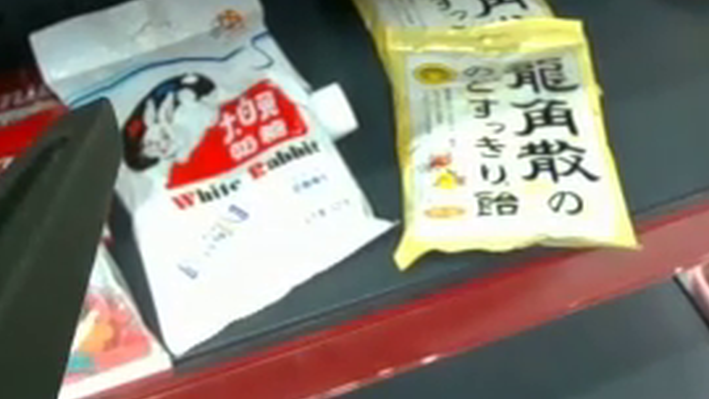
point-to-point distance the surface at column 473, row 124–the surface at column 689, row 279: 19.6 inches
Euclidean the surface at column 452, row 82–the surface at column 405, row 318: 6.2 inches
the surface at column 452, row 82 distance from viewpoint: 20.7 inches
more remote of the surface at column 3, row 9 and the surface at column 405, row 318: the surface at column 3, row 9
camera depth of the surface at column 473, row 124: 19.7 inches
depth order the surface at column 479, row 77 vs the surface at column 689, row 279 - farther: the surface at column 689, row 279
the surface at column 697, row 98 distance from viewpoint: 21.4 inches
